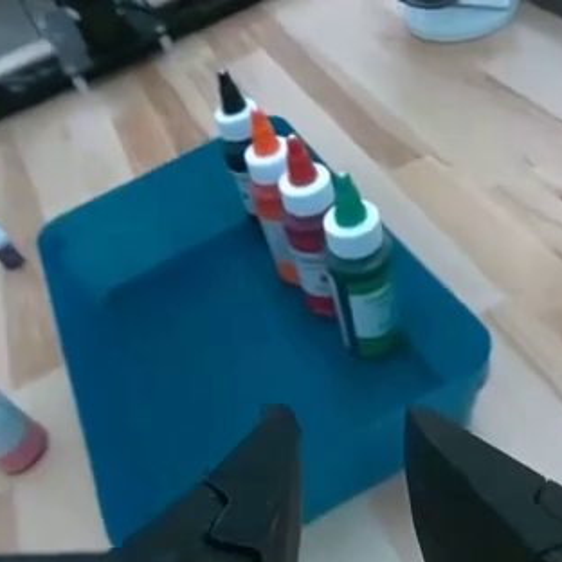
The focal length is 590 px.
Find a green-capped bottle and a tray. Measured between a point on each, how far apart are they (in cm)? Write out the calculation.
Green-capped bottle: pixel (357, 236), depth: about 27.5 cm
Tray: pixel (193, 339), depth: about 39.2 cm
Offset in the image plane: about 11.0 cm
Depth offset = 39.2 - 27.5 = 11.7 cm
Total distance = sqrt(offset in the image plane^2 + depth offset^2) = sqrt(11.0^2 + 11.7^2) = 16.1 cm
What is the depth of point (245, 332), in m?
0.384
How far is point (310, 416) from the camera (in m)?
0.335
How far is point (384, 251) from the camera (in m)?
0.287
